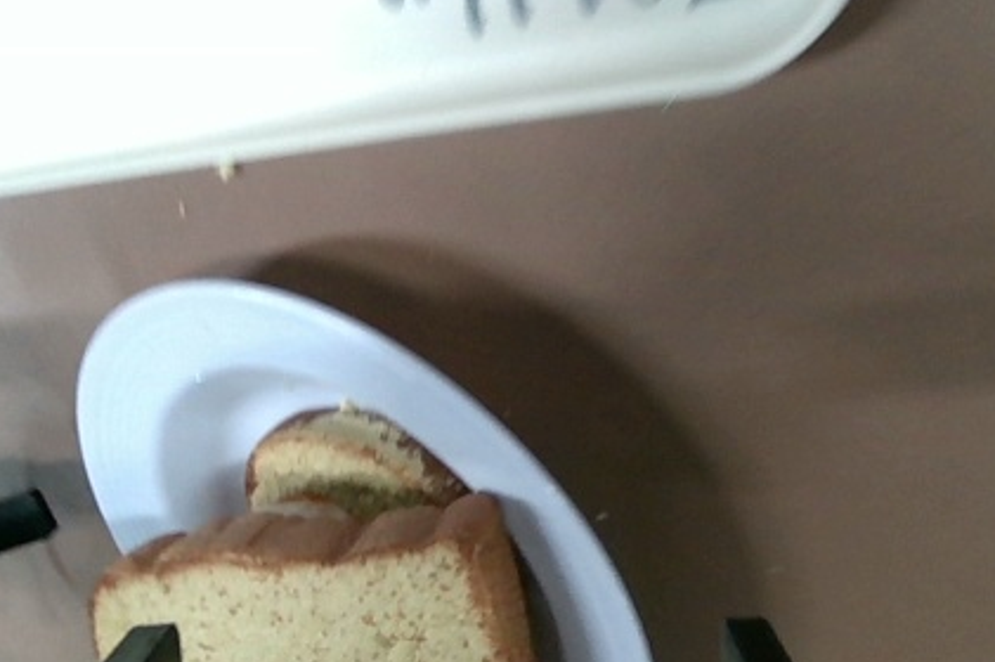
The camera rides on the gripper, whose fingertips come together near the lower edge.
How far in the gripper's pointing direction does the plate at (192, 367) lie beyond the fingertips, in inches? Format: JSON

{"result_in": 4.8}

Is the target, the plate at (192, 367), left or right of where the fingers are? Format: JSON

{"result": "left"}

